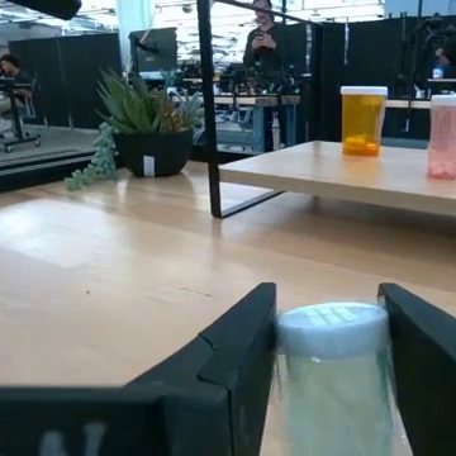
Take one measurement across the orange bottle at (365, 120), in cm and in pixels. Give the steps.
Real size ~ 3.9 cm
Edge pixels: (342, 120), (381, 120)
Size in the image = 381 - 342 = 39 px
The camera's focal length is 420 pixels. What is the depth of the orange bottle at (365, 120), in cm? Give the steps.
Distance = focal length * real size / size in the image = 420 * 3.9 / 39 = 42.0 cm
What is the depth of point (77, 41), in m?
4.302
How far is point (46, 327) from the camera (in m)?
0.198
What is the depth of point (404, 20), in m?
3.360
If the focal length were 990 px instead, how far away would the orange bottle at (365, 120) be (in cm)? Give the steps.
Distance = focal length * real size / size in the image = 990 * 3.9 / 39 = 99.0 cm
